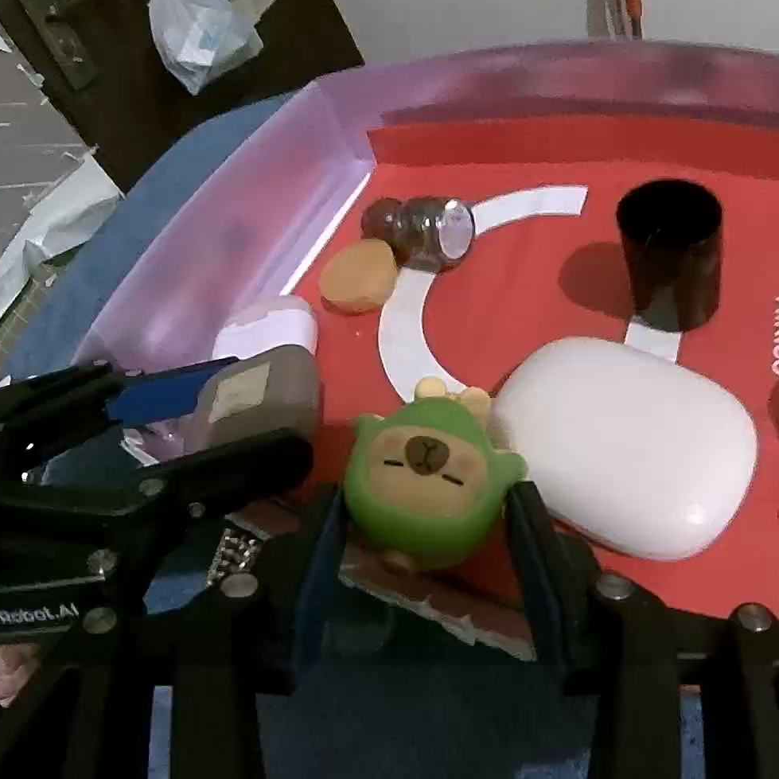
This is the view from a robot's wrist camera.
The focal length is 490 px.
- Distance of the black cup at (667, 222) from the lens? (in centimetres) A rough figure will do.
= 15
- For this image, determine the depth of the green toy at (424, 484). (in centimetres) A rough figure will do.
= 11
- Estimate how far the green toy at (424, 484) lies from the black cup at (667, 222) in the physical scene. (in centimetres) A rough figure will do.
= 12
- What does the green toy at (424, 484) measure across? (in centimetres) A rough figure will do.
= 4
